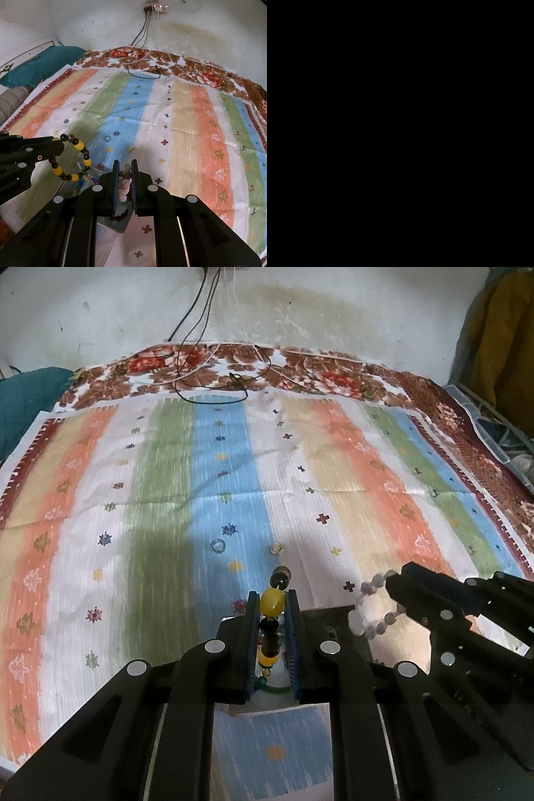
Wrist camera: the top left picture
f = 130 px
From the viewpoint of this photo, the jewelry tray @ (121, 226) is 0.202 meters away.
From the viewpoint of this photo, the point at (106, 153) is 0.325 meters away.
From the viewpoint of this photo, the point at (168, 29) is 0.651 meters away.
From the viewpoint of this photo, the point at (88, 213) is 0.055 meters away.
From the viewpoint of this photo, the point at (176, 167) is 0.298 meters away.
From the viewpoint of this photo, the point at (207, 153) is 0.329 meters away.
